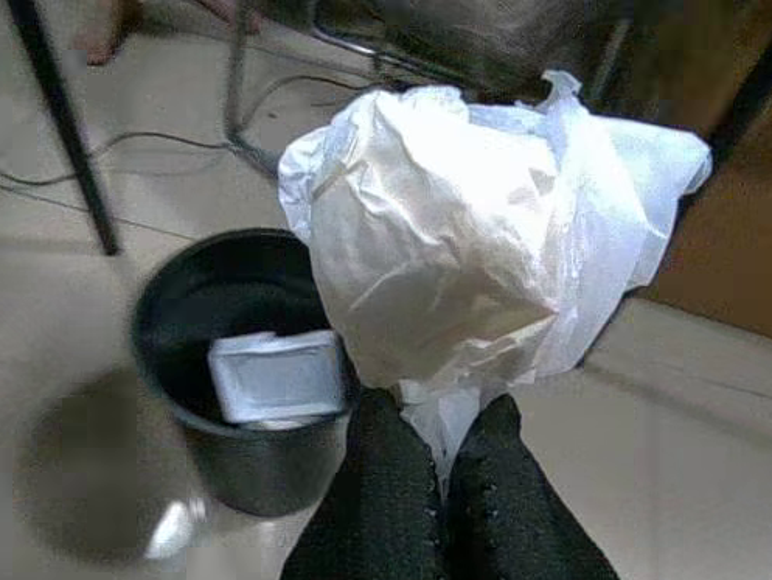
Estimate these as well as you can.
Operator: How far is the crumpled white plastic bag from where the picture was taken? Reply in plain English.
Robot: Maybe 3.0 inches.
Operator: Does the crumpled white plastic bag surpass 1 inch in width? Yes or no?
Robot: Yes.
